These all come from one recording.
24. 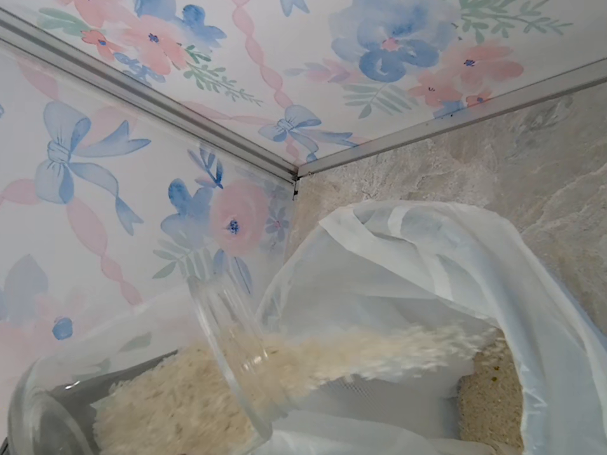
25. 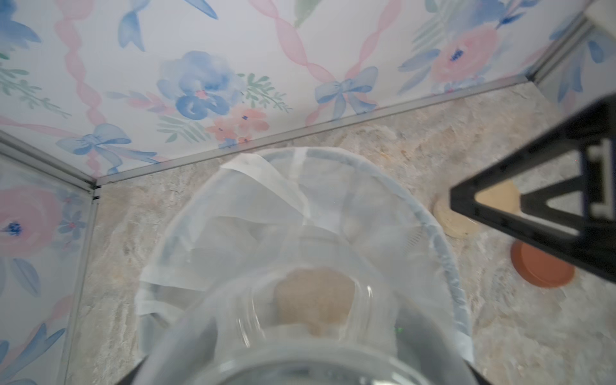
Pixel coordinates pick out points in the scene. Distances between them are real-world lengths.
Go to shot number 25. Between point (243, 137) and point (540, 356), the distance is 69 centimeters.
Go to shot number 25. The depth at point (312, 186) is 22 centimeters.
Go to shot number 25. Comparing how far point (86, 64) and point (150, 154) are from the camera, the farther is point (150, 154).
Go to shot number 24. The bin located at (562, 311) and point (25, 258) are 67 centimeters apart.
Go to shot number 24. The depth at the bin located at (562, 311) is 21 centimeters.
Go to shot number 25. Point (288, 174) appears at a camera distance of 21 centimeters.
